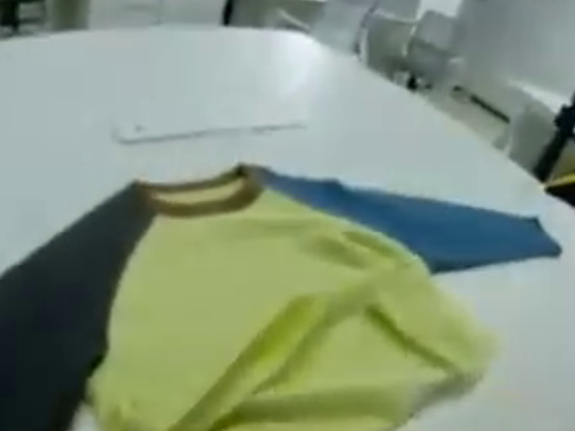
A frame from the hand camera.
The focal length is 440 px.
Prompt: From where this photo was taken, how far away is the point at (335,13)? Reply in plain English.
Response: About 2.42 meters from the camera.

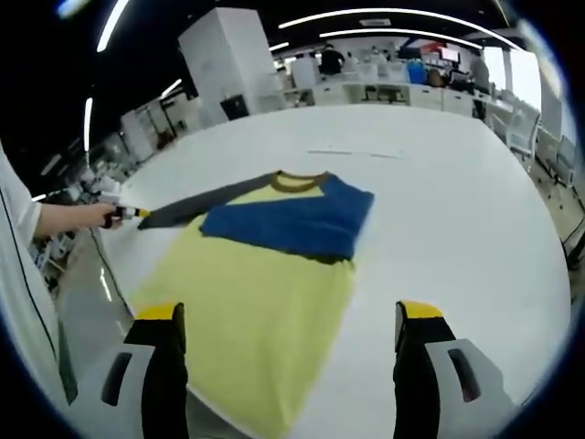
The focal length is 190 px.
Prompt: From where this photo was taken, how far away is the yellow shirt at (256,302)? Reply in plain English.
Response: About 0.23 meters from the camera.

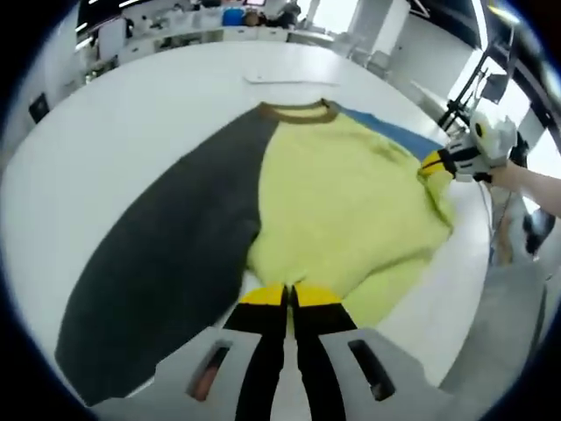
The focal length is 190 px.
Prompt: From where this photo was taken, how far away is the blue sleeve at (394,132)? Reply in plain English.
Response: About 0.32 meters from the camera.

